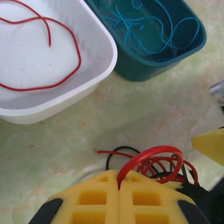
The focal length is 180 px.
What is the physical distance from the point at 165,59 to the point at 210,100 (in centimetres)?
11.0

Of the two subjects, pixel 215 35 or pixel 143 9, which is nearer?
pixel 143 9

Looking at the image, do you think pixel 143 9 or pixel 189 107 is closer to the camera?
pixel 189 107

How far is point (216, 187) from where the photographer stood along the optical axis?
0.375ft

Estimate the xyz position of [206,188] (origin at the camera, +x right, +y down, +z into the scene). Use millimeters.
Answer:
(135, 109, 255)

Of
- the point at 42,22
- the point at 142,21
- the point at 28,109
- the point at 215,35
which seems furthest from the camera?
the point at 215,35

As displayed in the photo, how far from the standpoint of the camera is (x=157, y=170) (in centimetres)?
24.3

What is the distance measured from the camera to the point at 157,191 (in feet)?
0.228

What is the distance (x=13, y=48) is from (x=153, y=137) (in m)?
0.231

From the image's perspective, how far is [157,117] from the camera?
279mm

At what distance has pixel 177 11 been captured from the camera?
0.310 meters

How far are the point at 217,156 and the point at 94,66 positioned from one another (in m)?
0.198

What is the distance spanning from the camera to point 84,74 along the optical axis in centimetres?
26.7

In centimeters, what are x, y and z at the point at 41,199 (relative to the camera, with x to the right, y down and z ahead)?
(-7.6, 9.4, 19.8)

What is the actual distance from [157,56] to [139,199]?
0.290 meters

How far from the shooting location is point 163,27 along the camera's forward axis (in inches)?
13.37

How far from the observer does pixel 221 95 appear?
0.119 meters
